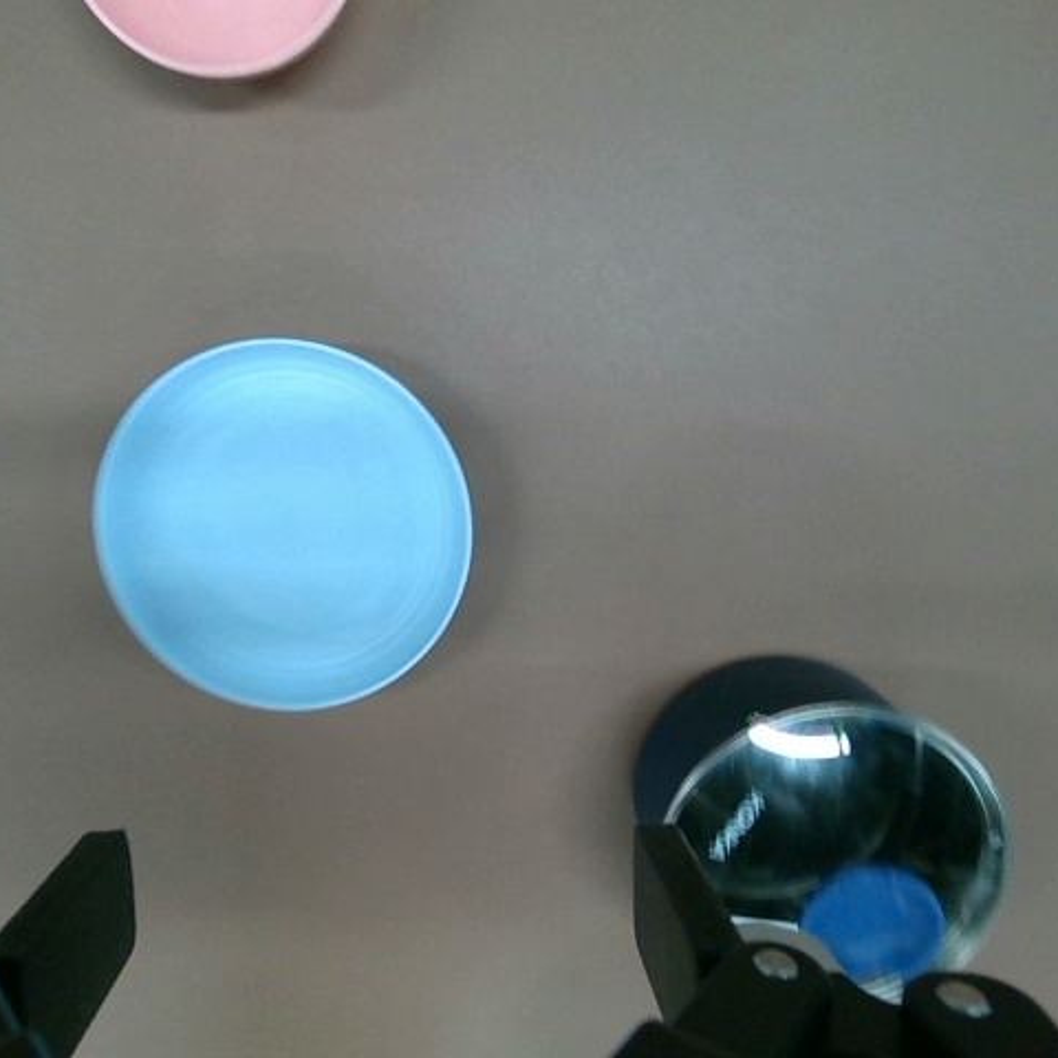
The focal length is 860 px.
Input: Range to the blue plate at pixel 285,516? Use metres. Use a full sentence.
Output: The camera is separated from the blue plate at pixel 285,516 by 0.461 m.
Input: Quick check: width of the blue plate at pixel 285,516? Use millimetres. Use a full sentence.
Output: The physical width of the blue plate at pixel 285,516 comes out to 197 mm.
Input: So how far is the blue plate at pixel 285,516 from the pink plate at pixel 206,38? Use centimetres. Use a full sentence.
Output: The blue plate at pixel 285,516 and the pink plate at pixel 206,38 are 23.7 cm apart.
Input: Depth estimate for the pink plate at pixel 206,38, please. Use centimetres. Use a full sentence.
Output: Relative to the camera, the pink plate at pixel 206,38 sits at a depth of 40.7 cm.
